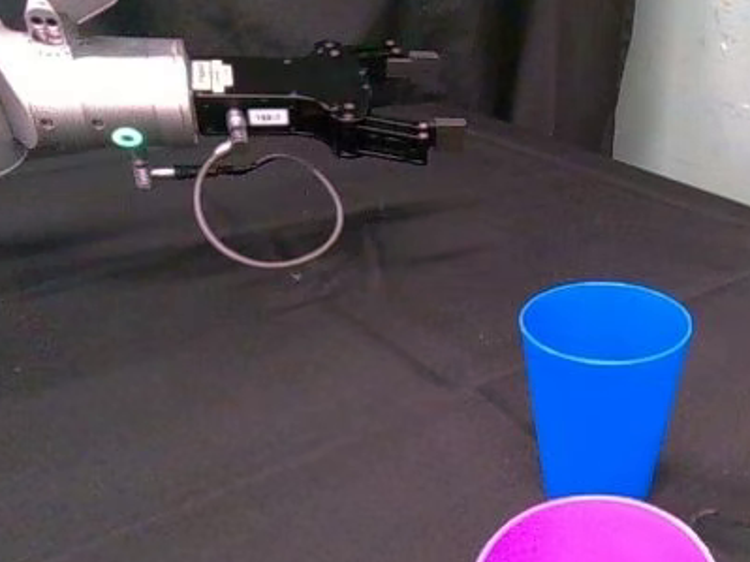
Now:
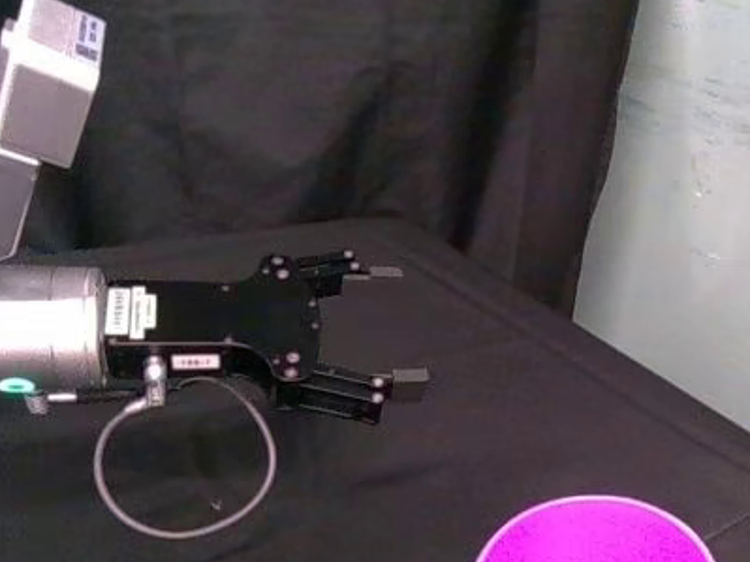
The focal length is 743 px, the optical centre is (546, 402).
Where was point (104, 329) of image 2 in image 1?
[192, 86]
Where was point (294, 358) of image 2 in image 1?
[350, 106]
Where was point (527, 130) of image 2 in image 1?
[552, 0]
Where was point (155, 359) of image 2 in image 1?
[235, 112]
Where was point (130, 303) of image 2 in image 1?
[211, 71]
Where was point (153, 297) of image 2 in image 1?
[229, 67]
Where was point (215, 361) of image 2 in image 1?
[284, 117]
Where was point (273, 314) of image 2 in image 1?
[329, 79]
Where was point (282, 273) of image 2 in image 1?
[334, 52]
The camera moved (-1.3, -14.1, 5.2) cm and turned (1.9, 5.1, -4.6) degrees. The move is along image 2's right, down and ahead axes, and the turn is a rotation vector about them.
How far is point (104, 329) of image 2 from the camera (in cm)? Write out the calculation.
Match in image 1: (192, 86)
Lens distortion: small
Corrected for the turn = (192, 86) rotated by (-1.9, -5.1, 4.6) degrees = (140, 70)
Disparity in y = 70 - 329 = -259 px
Pixels from centre = 70 - 402 = -332 px
Depth = (focal length · move down - pixels from centre · move ahead) / disparity = (743 · (-14.1) - (-332) · 5.2) / (-259) = (-10476.3 - (-1726.4)) / (-259) = -8749.9 / (-259) = 33.8 cm
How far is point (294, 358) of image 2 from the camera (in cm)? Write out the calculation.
Match in image 1: (350, 106)
Lens distortion: small
Corrected for the turn = (350, 106) rotated by (-1.9, -5.1, 4.6) degrees = (305, 109)
Disparity in y = 109 - 358 = -249 px
Pixels from centre = 109 - 402 = -293 px
Depth = (focal length · move down - pixels from centre · move ahead) / disparity = (743 · (-14.1) - (-293) · 5.2) / (-249) = (-10476.3 - (-1523.6)) / (-249) = -8952.7 / (-249) = 36.0 cm
